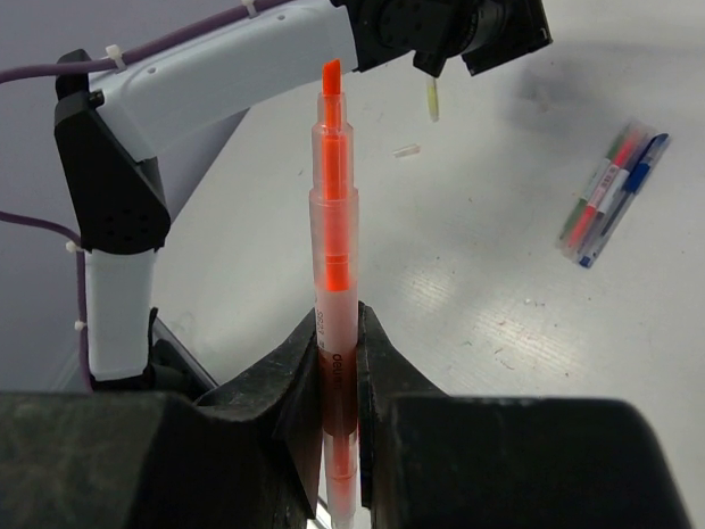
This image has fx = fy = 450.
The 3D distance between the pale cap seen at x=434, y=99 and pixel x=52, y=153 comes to 56.0 centimeters.
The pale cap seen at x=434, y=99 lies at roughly 58.5 centimeters from the camera.
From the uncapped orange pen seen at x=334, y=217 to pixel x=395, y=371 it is 3.3 centimeters.
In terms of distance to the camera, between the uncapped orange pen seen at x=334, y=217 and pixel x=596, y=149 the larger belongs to pixel x=596, y=149.
